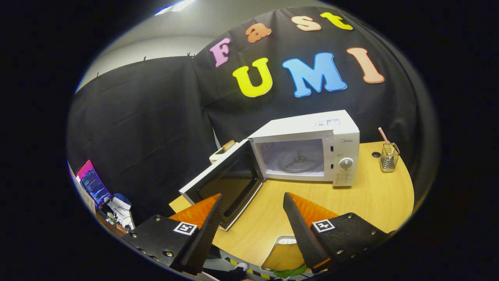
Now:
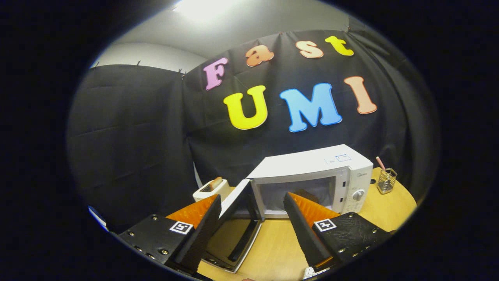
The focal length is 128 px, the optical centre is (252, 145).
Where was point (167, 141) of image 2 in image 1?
[188, 116]
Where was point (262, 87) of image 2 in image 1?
[265, 59]
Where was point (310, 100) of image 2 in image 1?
[312, 67]
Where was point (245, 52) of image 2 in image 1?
[245, 30]
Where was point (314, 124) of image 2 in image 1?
[318, 89]
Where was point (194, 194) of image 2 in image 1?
[210, 157]
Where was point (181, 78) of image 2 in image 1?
[192, 60]
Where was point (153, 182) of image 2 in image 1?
[179, 152]
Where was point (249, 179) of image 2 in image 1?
[248, 139]
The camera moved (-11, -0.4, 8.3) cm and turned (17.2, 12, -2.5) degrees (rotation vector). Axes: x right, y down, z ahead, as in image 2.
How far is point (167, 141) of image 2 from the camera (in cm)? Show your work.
In image 1: (188, 116)
Lens distortion: too large to triangulate
Depth by eye ≈ 82.4 cm
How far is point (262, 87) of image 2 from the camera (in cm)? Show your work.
In image 1: (265, 59)
Lens distortion: too large to triangulate
Depth by eye ≈ 75.3 cm
